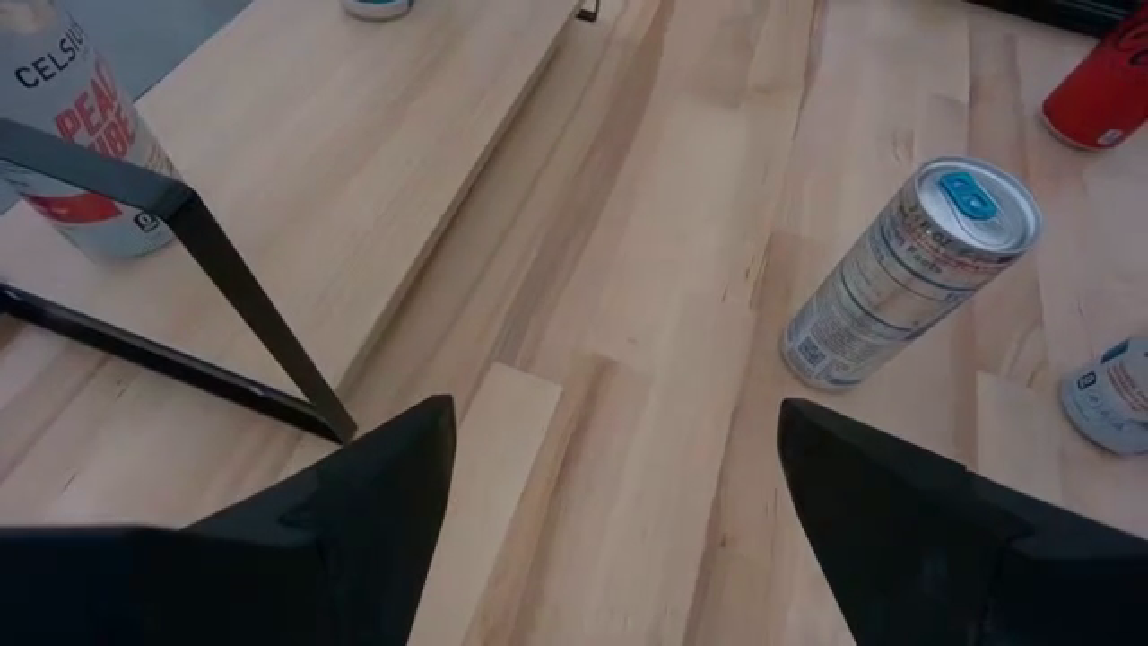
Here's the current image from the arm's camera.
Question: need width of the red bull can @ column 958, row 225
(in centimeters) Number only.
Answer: 5.1

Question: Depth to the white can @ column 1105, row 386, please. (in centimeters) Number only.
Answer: 32.2

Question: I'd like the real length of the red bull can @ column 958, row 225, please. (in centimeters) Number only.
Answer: 14.0

